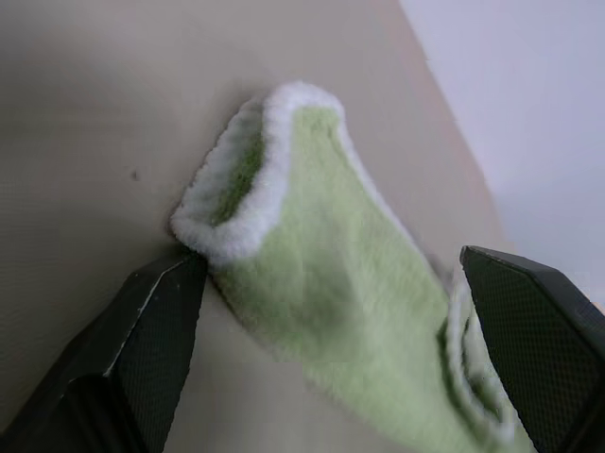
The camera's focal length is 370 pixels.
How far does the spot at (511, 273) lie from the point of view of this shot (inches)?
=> about 3.1 in
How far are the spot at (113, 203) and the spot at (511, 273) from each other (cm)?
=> about 8.8 cm
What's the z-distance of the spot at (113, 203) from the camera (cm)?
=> about 8.3 cm
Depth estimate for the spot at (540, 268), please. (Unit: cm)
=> about 7.5 cm
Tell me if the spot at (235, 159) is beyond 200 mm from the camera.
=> no
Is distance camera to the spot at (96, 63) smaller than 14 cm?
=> yes
